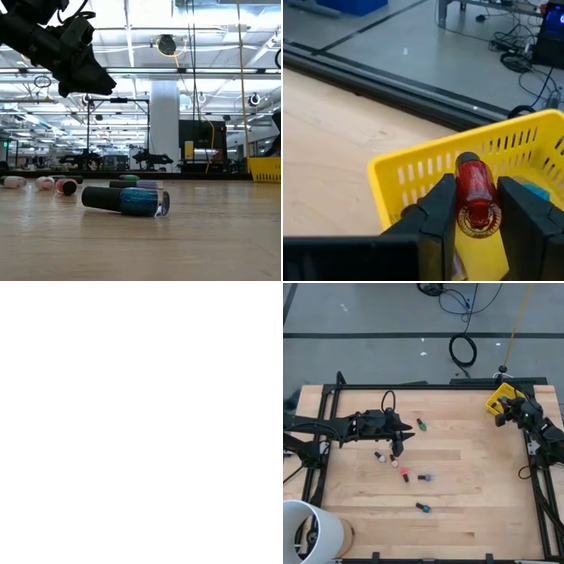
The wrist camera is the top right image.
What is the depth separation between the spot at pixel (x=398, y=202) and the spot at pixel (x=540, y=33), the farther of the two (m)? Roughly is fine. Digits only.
1.8
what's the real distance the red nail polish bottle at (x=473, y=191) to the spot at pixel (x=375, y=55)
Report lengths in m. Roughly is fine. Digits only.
2.3
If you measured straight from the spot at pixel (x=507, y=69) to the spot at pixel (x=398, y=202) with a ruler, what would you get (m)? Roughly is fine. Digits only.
2.1
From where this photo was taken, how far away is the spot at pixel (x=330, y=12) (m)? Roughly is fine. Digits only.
2.8
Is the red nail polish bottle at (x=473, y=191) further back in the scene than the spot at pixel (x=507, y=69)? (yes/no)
No
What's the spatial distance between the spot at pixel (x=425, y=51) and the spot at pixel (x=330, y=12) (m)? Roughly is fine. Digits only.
1.3
